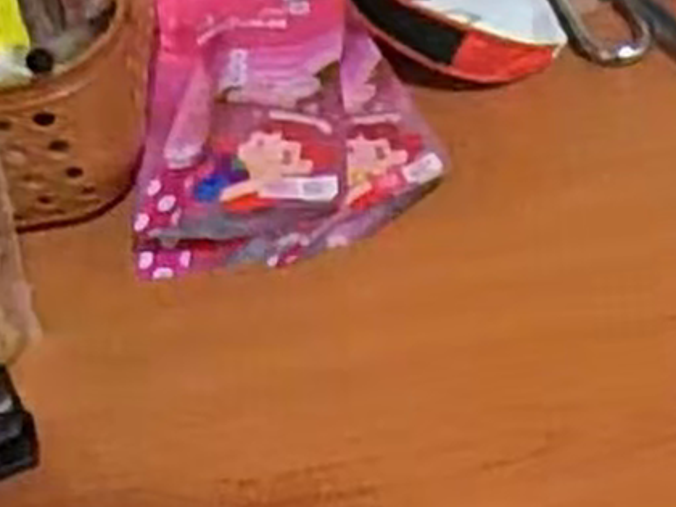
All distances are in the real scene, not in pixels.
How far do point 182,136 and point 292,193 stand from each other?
0.198ft

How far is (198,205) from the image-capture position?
0.456 meters

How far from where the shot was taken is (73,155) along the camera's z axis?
447 mm

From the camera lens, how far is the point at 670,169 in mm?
459

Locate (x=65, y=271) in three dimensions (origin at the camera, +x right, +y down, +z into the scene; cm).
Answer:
(-9.8, 0.7, 47.5)

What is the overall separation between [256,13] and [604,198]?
163 millimetres

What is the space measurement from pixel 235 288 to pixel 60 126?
0.271 feet

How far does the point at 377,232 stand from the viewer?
466mm

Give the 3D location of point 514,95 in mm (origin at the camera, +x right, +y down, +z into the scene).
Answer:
(70, -63, 498)

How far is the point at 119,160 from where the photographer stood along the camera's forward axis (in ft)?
1.531

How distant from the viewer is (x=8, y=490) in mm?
420

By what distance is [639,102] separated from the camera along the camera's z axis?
489mm

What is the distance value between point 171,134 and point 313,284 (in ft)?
0.262

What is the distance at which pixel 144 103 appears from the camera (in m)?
0.492

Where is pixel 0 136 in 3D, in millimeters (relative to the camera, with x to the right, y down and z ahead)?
(-109, -38, 433)

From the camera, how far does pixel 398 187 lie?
0.457m
